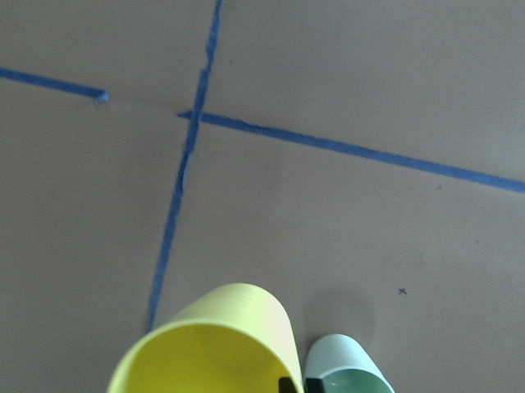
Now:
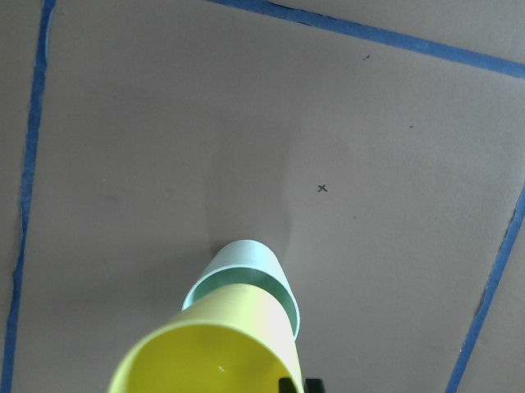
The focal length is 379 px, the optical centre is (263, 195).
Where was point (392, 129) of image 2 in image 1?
[461, 244]
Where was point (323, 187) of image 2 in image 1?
[403, 290]
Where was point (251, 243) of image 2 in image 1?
[341, 337]
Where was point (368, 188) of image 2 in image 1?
[441, 292]
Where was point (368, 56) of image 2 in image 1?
[440, 187]
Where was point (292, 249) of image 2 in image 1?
[376, 342]
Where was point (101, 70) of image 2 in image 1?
[225, 196]
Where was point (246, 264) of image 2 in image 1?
[356, 367]
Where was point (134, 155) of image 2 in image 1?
[246, 262]
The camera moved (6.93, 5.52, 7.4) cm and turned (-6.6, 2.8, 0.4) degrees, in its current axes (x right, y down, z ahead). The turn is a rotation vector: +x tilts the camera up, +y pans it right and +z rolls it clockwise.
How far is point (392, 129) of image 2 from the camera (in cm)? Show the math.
In image 1: (461, 244)
Lens distortion: small
Without the rotation = (461, 244) rotated by (6.6, -2.8, -0.4) degrees = (437, 198)
Shift in y = 198 − 129 = 69 px
Pixels from centre = 198 − 195 = 3 px
Depth = (focal length × move down − pixels from centre × move ahead) ÷ shift = (379 × 5.52 − 3 × 7.4) ÷ 69 = (2092.08 − 22.2) ÷ 69 = 2069.88 ÷ 69 = 30.0 cm
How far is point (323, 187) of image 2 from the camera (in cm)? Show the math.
In image 1: (403, 290)
Lens distortion: small
Without the rotation = (403, 290) rotated by (6.6, -2.8, -0.4) degrees = (380, 243)
Shift in x = 380 − 323 = 57 px
Pixels from centre = 380 − 263 = 117 px
Depth = (focal length × move right − pixels from centre × move ahead) ÷ shift = (379 × 6.93 − 117 × 7.4) ÷ 57 = (2626.47 − 865.8) ÷ 57 = 1760.67 ÷ 57 = 30.9 cm
